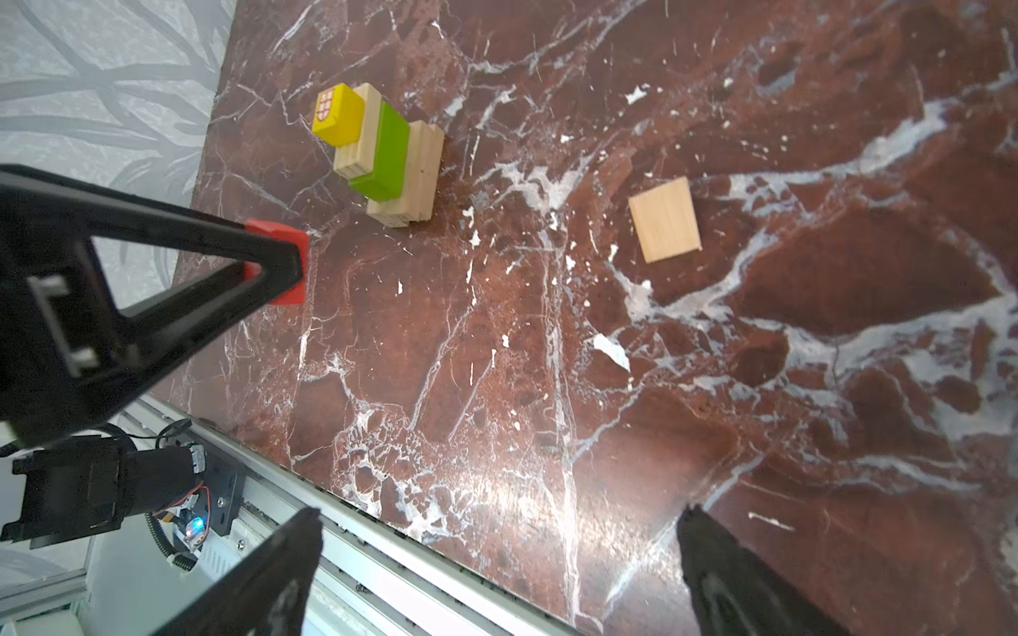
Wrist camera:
The yellow cube is roughly 32 mm across.
Going straight from the green bar at <379, 186> to the yellow cube at <341, 104> covers 56 mm.
The distance between the lens and the yellow cube is 246 mm.
The block tower sits 281 mm from the camera.
